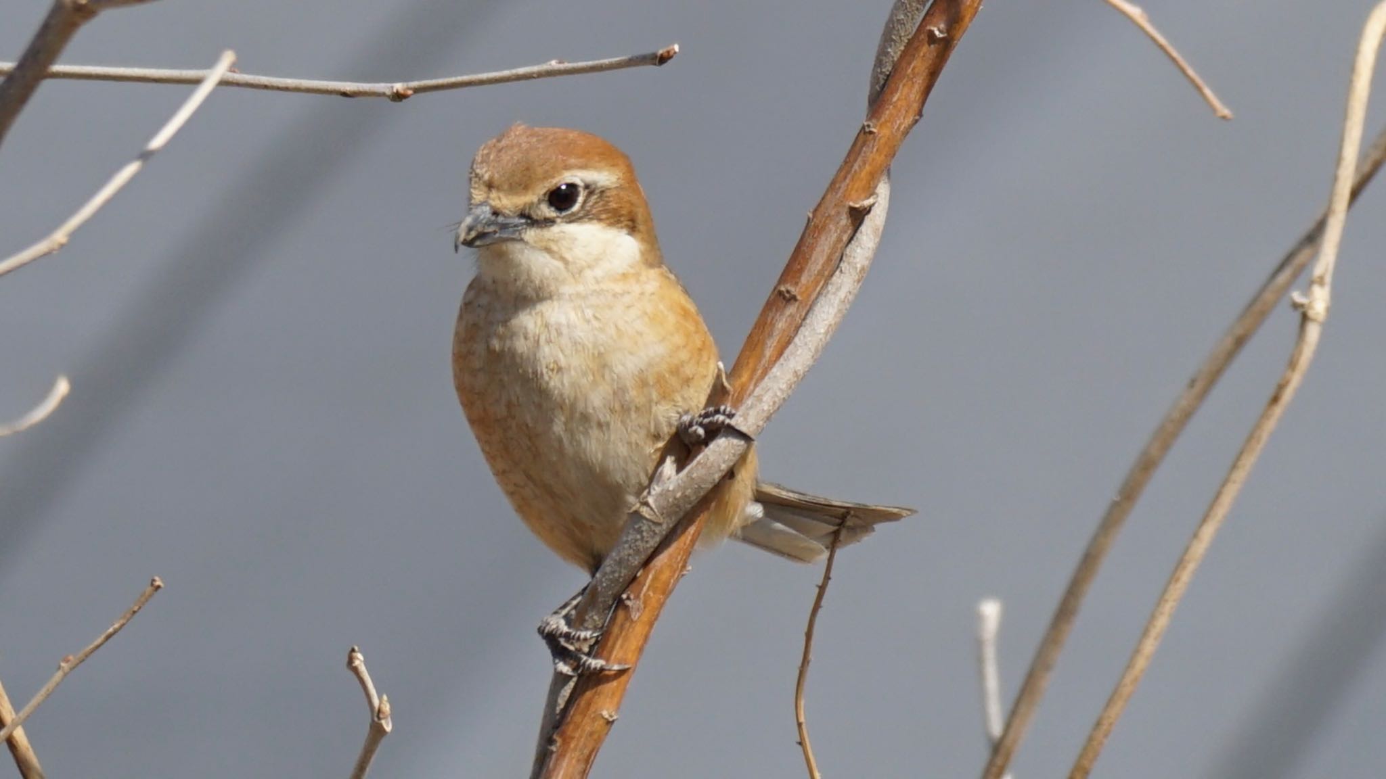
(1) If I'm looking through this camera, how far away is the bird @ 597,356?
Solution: 37.7 cm.
